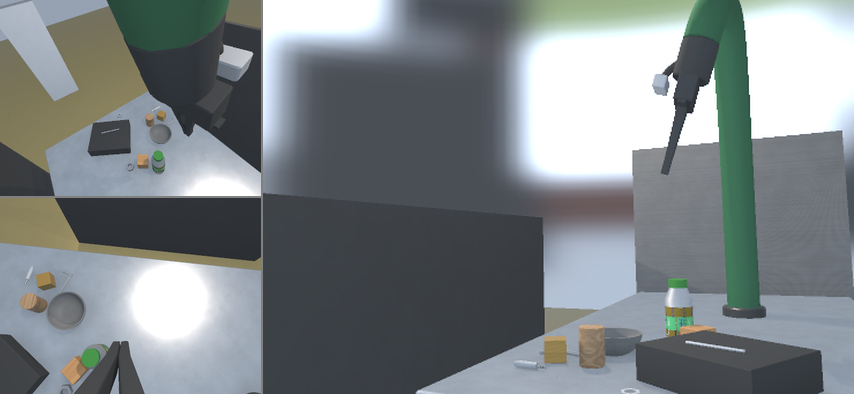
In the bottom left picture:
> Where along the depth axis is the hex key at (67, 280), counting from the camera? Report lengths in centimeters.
46.2 centimeters
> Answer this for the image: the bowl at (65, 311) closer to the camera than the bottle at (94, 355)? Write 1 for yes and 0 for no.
0
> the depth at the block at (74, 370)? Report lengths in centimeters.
38.2 centimeters
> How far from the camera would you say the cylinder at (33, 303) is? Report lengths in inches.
15.8 inches
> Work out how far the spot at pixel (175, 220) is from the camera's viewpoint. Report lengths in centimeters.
84.1 centimeters
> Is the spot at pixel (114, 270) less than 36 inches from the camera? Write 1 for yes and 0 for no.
1
